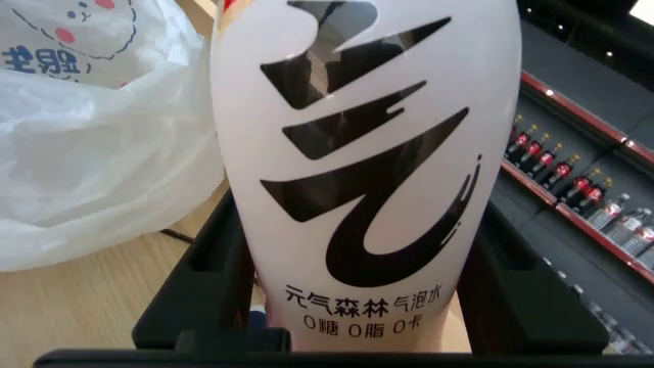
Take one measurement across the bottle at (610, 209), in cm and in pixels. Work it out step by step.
True size ≈ 18.8 cm
Endpoints: (592, 225), (628, 195)
Apparent size = sqrt((628 - 592)^2 + (225 - 195)^2) = 47 px
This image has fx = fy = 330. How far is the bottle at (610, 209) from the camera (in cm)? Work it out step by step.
Distance = focal length * true size / apparent size = 330 * 18.8 / 47 = 132.0 cm
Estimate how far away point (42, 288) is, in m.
0.199
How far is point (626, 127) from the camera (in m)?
1.423
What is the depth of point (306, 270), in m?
0.076
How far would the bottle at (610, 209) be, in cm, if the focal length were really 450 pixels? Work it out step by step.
Distance = focal length * true size / apparent size = 450 * 18.8 / 47 = 180.0 cm
